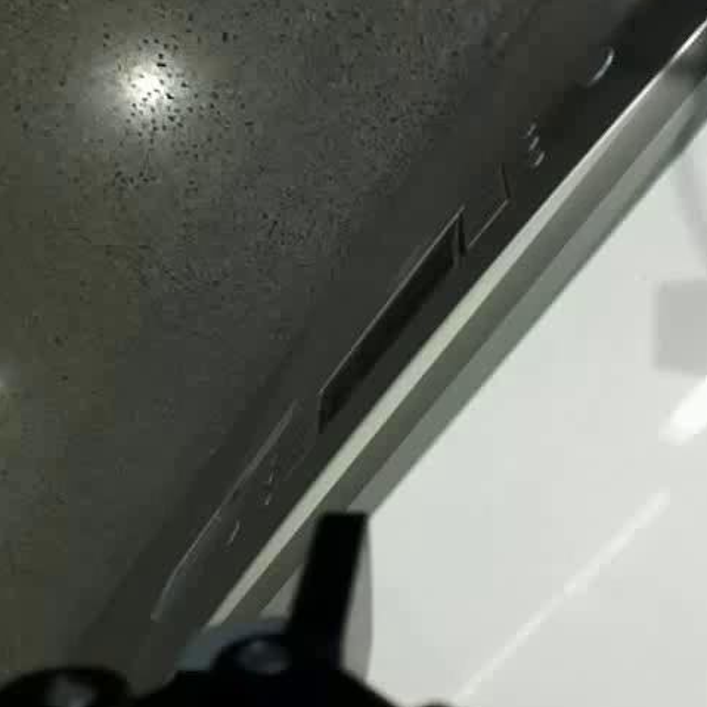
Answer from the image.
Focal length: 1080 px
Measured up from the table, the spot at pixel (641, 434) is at 0.0 cm.
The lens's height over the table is 37.2 cm.
